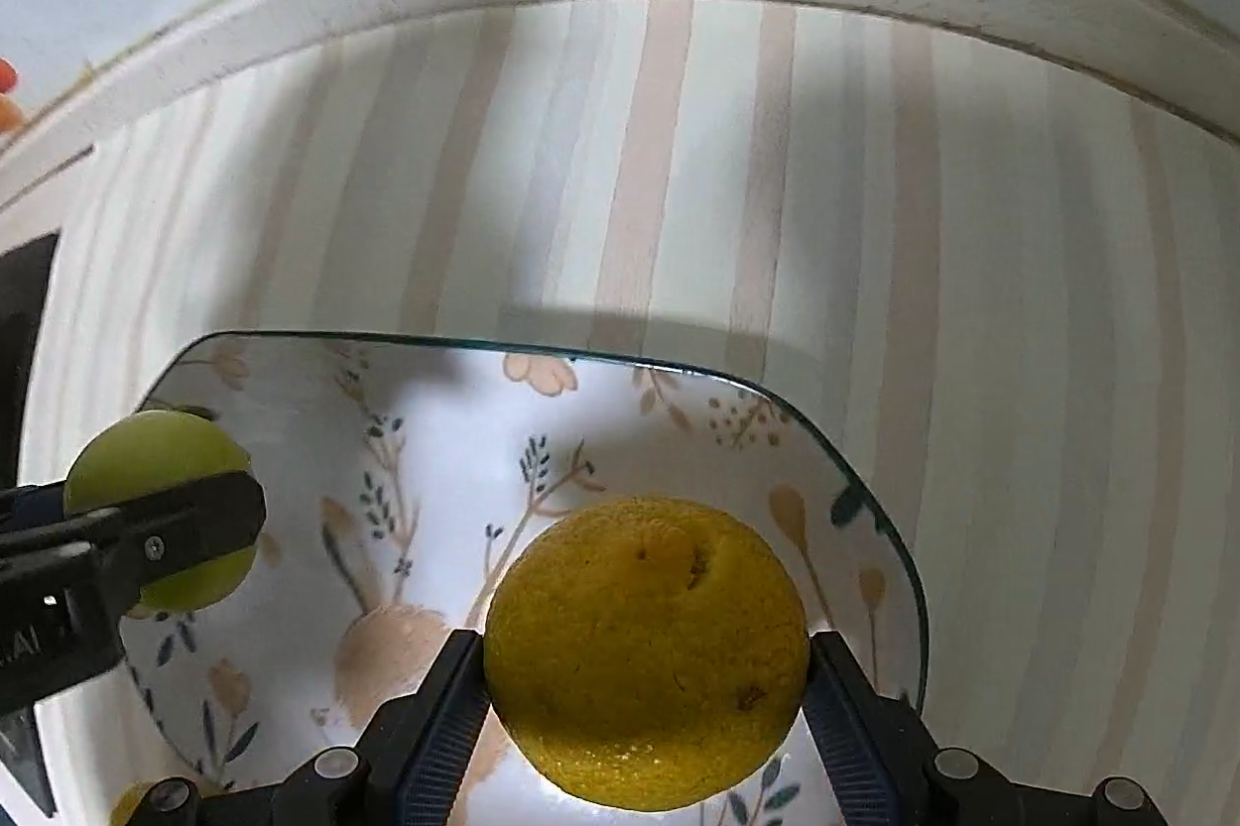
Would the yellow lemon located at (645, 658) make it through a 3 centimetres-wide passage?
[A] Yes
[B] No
B
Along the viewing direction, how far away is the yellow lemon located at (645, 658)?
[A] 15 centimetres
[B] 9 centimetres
B
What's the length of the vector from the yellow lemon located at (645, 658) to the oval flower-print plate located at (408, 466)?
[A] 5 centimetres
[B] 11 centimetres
B
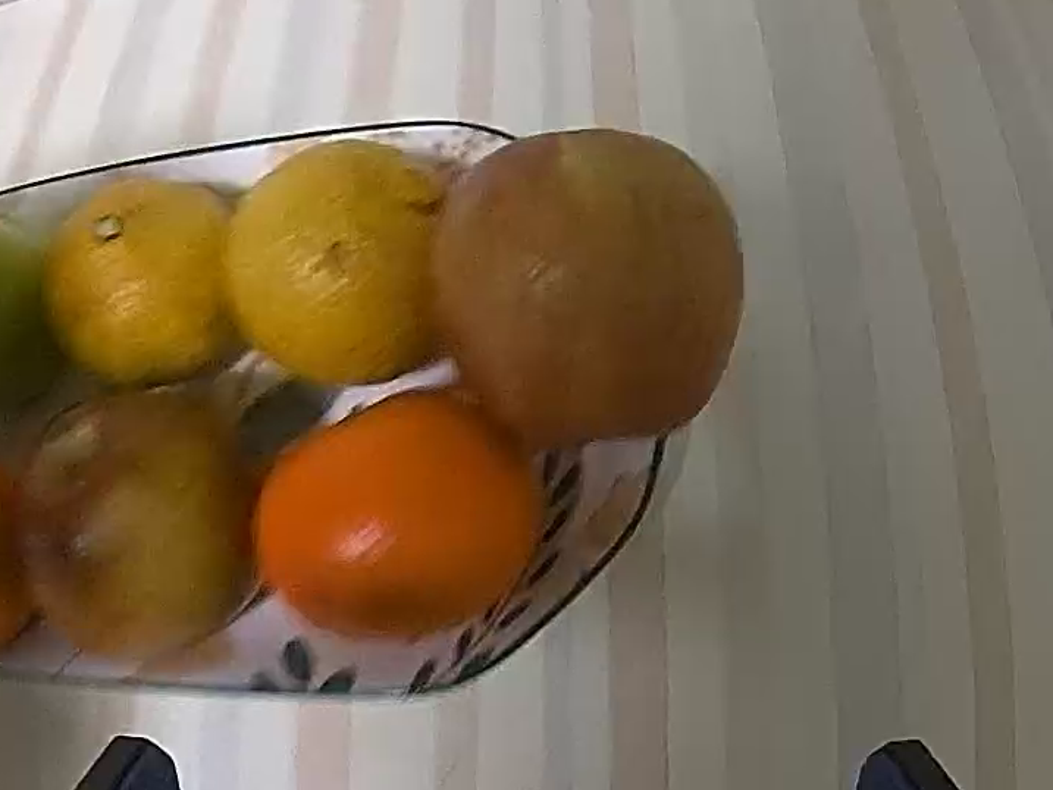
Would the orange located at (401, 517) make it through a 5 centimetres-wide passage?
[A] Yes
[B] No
B
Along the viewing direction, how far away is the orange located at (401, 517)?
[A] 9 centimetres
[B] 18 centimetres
B
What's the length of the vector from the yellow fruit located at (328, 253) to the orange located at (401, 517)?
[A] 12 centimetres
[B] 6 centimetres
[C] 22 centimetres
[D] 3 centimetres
B
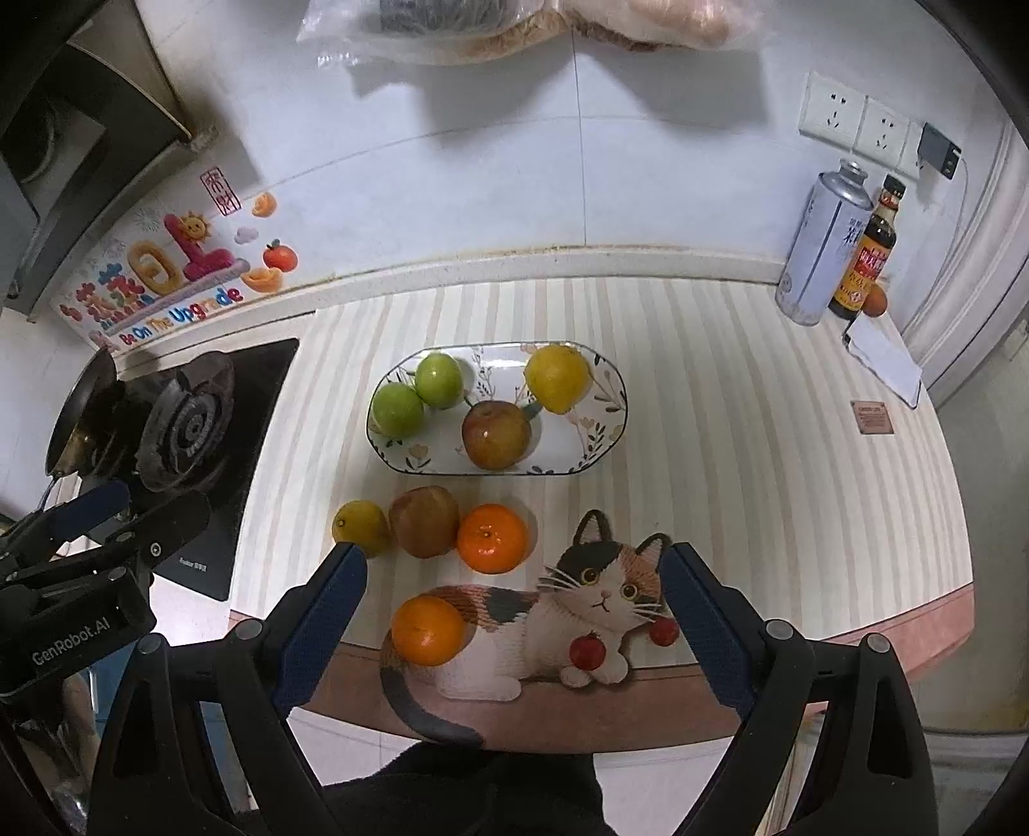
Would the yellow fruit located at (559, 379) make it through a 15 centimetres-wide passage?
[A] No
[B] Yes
B
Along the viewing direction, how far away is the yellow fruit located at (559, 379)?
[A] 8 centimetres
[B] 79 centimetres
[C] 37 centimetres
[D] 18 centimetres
C
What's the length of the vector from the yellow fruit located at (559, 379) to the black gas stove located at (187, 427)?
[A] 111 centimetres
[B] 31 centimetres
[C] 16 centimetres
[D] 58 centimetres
D
